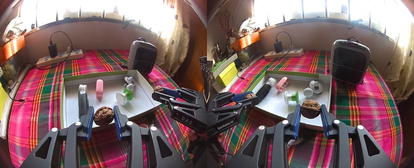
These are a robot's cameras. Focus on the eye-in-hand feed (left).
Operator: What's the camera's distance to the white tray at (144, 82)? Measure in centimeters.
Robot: 23
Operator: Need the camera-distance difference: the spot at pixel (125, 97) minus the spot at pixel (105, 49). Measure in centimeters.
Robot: -29
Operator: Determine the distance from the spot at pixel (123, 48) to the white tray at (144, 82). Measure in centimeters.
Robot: 40
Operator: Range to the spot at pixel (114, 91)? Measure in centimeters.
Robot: 23
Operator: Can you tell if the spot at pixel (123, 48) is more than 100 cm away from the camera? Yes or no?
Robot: no
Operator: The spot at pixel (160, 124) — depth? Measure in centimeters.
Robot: 16
